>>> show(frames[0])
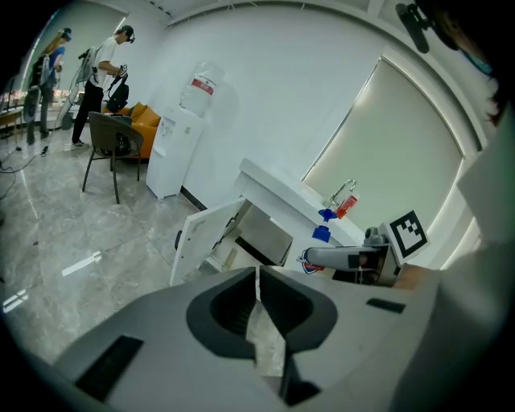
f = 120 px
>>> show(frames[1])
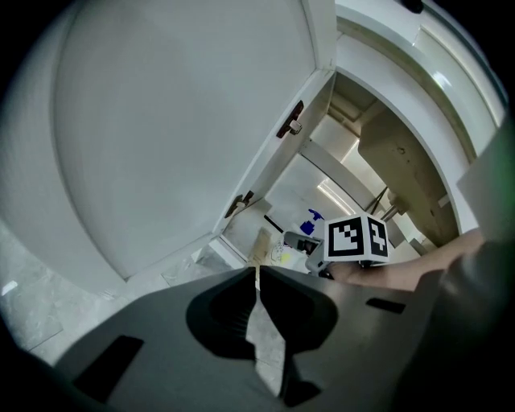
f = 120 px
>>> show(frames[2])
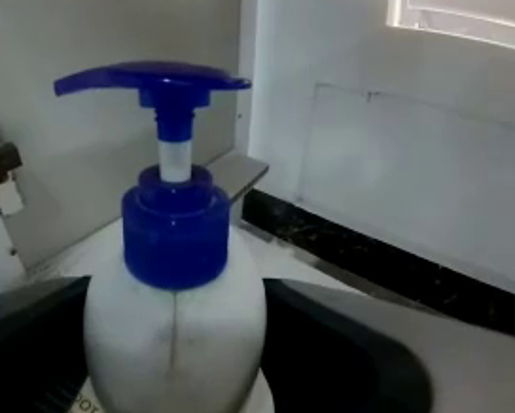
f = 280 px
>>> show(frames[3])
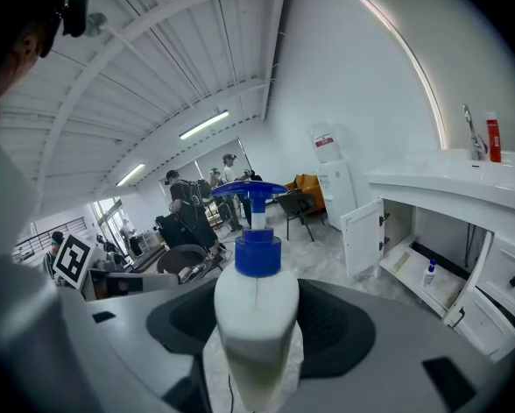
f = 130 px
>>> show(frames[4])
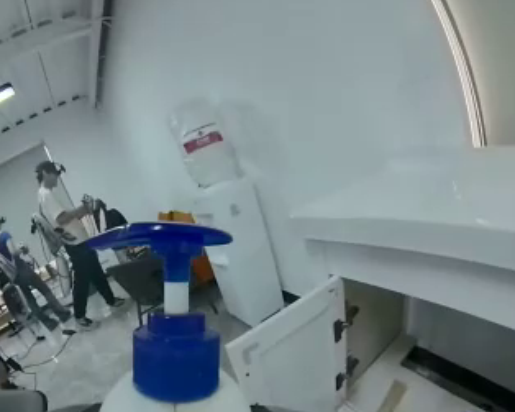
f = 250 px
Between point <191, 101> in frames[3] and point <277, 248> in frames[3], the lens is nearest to point <277, 248> in frames[3].
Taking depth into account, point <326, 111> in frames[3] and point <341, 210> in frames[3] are one hundred twenty-four centimetres apart.
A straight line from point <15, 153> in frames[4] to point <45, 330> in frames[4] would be two hundred eighty-two centimetres long.
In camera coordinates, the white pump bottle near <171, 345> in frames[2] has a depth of seven centimetres.
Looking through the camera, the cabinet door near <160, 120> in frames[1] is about five centimetres away.
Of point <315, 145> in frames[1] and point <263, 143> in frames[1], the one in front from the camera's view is point <263, 143> in frames[1].
